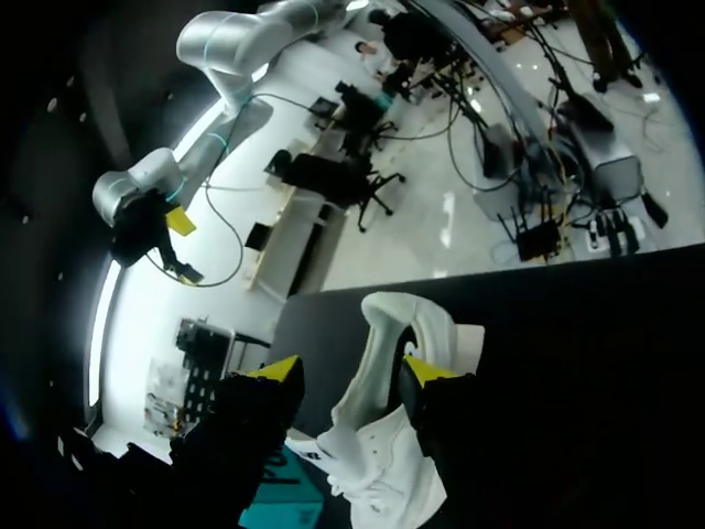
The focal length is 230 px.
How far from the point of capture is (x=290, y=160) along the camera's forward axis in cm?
161.3

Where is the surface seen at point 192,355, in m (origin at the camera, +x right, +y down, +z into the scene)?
(-1.788, 0.940, 2.006)

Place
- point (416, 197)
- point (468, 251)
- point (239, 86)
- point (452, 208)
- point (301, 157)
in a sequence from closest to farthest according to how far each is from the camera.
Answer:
point (239, 86) < point (468, 251) < point (452, 208) < point (301, 157) < point (416, 197)

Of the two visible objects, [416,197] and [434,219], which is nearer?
[434,219]

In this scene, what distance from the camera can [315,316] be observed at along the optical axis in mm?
560

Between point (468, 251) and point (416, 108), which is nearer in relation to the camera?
point (468, 251)

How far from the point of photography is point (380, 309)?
7.77 inches

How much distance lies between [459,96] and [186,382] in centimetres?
345.2

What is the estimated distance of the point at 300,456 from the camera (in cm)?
35.6

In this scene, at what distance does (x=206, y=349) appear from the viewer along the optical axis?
2097 millimetres

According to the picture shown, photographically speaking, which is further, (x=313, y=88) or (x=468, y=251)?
(x=313, y=88)

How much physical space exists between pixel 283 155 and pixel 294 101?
294.1 centimetres

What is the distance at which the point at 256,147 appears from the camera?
3032 mm

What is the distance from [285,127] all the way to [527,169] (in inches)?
150.30

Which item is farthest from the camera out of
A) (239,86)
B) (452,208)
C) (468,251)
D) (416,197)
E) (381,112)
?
(381,112)

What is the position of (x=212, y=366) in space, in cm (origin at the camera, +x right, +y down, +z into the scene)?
(-158.2, 107.2, 210.0)

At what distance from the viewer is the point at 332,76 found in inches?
135.32

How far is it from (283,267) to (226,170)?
5.546ft

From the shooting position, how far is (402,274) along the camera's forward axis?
155.5 centimetres

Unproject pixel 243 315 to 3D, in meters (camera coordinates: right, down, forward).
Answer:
(-1.424, 0.587, 2.761)

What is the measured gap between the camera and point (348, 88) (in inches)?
102.84

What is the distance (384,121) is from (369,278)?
115.86 inches

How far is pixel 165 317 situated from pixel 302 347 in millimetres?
2795
